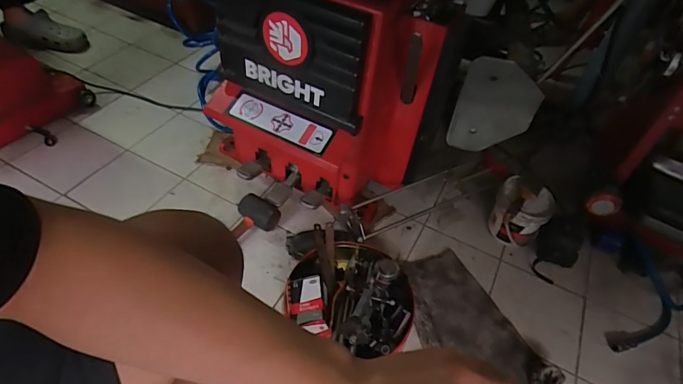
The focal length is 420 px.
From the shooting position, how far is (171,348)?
0.889 feet

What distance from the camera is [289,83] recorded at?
85.2 cm

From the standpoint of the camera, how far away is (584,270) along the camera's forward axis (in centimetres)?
101.2

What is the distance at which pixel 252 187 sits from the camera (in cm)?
104.7

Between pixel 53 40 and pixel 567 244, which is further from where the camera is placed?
pixel 53 40

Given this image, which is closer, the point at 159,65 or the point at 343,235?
the point at 343,235

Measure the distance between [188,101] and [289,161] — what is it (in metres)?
0.44

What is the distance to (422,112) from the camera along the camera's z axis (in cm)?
91.8

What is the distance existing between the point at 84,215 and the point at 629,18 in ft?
4.33

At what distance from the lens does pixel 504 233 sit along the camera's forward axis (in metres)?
1.03

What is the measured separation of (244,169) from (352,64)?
412mm

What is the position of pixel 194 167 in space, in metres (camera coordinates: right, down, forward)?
(-0.386, -0.065, 1.098)

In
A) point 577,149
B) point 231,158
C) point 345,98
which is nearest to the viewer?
point 345,98

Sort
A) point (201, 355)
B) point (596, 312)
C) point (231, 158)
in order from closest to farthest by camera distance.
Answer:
1. point (201, 355)
2. point (596, 312)
3. point (231, 158)

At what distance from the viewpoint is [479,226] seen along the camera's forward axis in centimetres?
106.5

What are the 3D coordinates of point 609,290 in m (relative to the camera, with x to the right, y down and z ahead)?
(0.628, 0.232, 0.980)

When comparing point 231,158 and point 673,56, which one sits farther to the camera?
point 231,158

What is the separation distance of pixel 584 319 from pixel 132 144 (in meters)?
1.22

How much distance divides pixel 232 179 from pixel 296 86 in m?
0.34

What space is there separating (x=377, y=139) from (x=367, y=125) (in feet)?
0.17

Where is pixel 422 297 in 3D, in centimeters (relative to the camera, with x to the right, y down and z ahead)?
(17.5, 23.0, 91.1)

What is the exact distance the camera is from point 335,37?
0.75m

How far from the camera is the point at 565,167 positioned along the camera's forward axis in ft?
4.47
